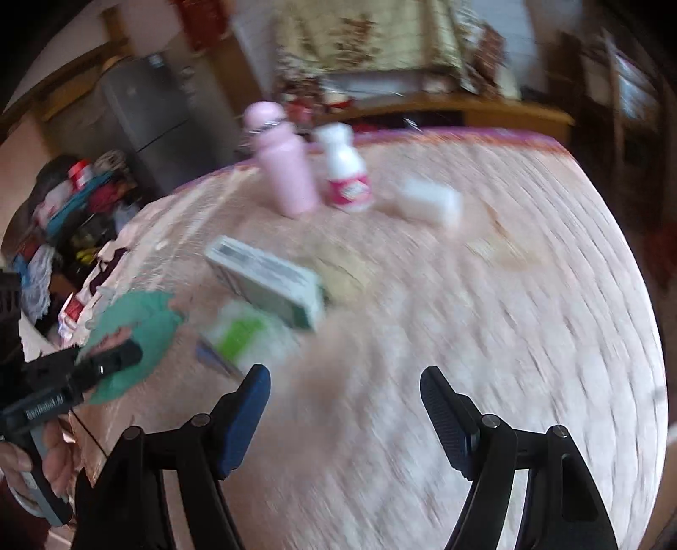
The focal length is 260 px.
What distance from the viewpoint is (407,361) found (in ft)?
0.566

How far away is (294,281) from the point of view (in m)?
0.180

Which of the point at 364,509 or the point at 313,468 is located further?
the point at 313,468

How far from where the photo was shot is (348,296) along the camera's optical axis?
21.2 cm

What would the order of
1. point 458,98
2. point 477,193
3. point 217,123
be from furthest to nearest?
point 217,123, point 458,98, point 477,193

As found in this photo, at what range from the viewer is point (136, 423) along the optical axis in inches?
7.74

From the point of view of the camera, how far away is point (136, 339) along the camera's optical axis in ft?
0.502

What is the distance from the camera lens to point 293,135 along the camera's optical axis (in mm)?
280

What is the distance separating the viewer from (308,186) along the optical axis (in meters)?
0.322

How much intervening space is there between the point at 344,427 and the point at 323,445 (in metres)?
0.019

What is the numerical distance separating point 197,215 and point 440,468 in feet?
2.076

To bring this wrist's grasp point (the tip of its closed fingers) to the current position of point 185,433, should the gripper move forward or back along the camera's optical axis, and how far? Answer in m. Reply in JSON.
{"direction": "back", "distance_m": 0.066}

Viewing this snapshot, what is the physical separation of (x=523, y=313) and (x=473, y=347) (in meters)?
0.052

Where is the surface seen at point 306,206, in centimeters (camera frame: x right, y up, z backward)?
(-4.9, 12.5, -33.7)

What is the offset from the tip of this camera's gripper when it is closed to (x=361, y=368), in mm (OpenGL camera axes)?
(13, -14, -50)

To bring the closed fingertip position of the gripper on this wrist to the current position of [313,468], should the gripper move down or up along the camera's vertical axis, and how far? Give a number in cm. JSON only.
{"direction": "down", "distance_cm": 7.4}

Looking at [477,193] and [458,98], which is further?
[458,98]

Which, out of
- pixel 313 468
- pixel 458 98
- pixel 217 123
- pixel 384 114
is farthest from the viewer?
pixel 217 123

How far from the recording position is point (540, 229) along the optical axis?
0.679 ft

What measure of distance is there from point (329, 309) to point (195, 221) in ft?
1.490

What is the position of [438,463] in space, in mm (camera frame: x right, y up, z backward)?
(56, -97, -123)

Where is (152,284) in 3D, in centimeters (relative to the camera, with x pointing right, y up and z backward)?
(-34.5, 2.5, -38.0)

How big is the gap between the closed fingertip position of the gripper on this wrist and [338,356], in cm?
6.2

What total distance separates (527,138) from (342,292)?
1.681 feet

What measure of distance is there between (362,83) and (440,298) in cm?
156.0

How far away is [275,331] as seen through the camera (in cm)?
19.5

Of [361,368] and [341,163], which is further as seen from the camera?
[341,163]
